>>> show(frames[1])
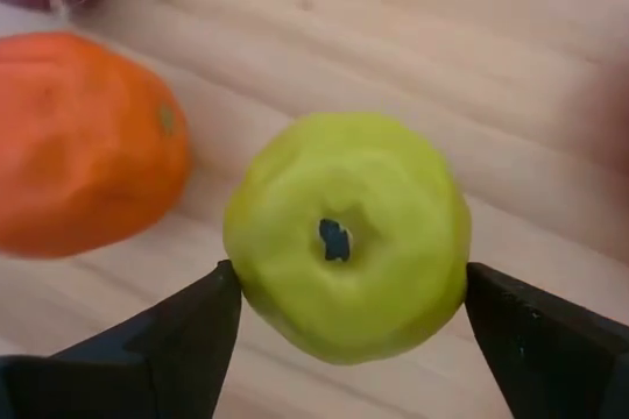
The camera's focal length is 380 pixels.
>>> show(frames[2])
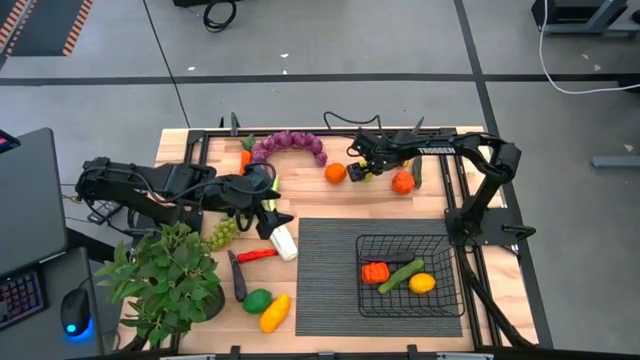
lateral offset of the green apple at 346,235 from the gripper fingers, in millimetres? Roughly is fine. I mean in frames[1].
Left 5 mm.
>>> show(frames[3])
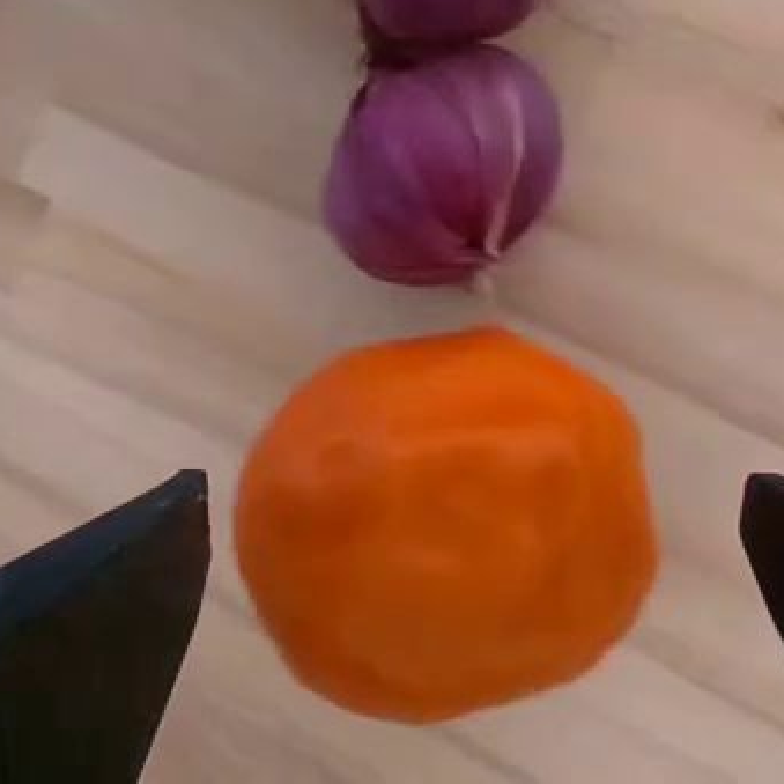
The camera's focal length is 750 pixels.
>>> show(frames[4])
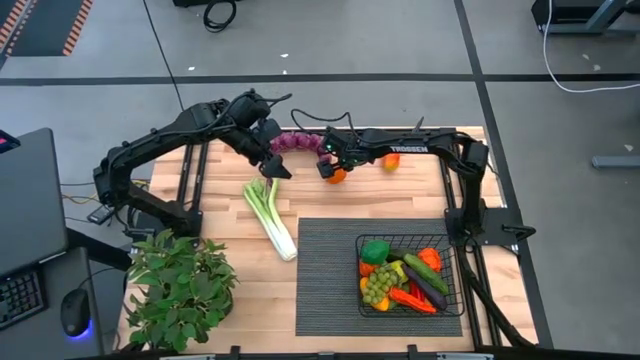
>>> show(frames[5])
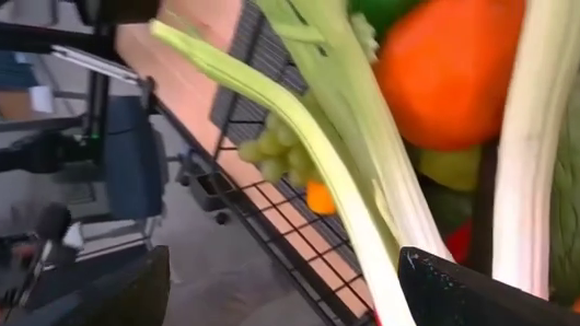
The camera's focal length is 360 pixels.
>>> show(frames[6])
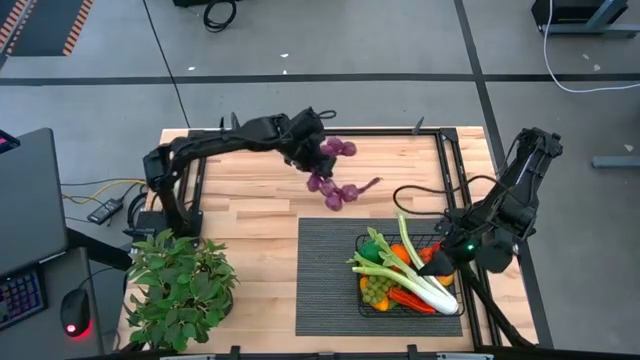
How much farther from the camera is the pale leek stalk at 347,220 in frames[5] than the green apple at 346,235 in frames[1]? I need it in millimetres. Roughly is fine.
94 mm.
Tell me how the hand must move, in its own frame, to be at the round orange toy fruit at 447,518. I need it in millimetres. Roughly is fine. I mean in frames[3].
Left 6 mm / down 3 mm / back 1 mm.
